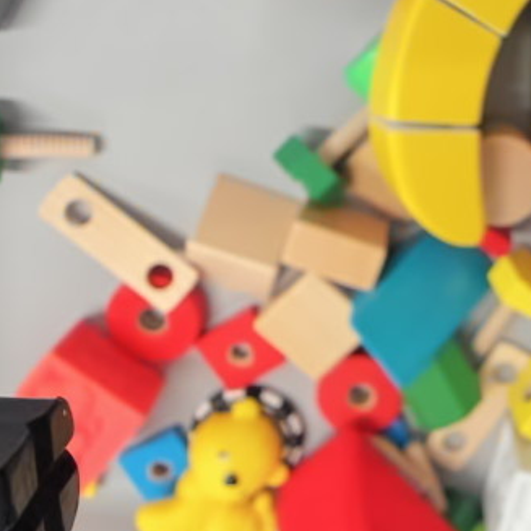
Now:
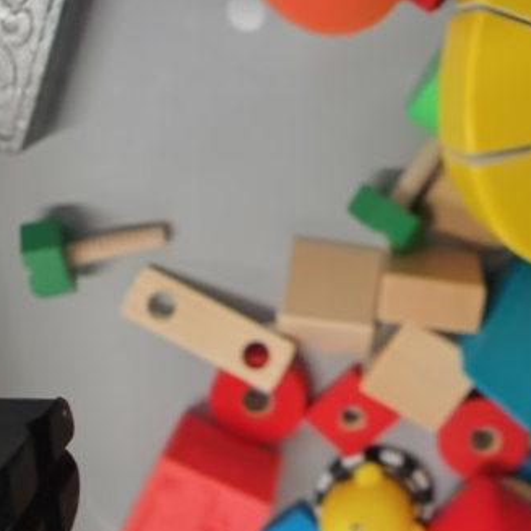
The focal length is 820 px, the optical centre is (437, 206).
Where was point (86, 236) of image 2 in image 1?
[20, 132]
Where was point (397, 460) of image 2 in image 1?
[275, 402]
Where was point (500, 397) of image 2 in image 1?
[382, 356]
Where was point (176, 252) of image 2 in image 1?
[102, 165]
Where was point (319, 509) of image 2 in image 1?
[192, 434]
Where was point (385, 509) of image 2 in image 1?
[255, 443]
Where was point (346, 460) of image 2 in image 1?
[228, 393]
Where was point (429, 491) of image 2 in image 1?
[300, 436]
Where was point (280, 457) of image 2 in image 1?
[164, 378]
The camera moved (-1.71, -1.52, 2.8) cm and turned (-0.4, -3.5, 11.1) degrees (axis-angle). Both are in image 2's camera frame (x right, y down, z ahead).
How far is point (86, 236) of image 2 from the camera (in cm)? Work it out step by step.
In image 1: (20, 132)
Lens distortion: small
Corrected for the turn = (20, 132) rotated by (0.4, 3.5, -11.1) degrees = (74, 203)
Shift in y = 203 - 236 = -33 px
Pixels from centre = 203 - 206 = -3 px
Depth = (focal length * move down - pixels from centre * move ahead) / shift = (820 * (-1.52) - (-3) * 2.8) / (-33) = (-1246.4 - (-8.4)) / (-33) = -1238 / (-33) = 37.5 cm
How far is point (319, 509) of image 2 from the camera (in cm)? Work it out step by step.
In image 1: (192, 434)
Lens distortion: small
Corrected for the turn = (192, 434) rotated by (0.4, 3.5, -11.1) degrees = (293, 462)
Shift in y = 462 - 509 = -47 px
Pixels from centre = 462 - 206 = 256 px
Depth = (focal length * move down - pixels from centre * move ahead) / shift = (820 * (-1.52) - 256 * 2.8) / (-47) = (-1246.4 - 716.8) / (-47) = -1963.2 / (-47) = 41.8 cm
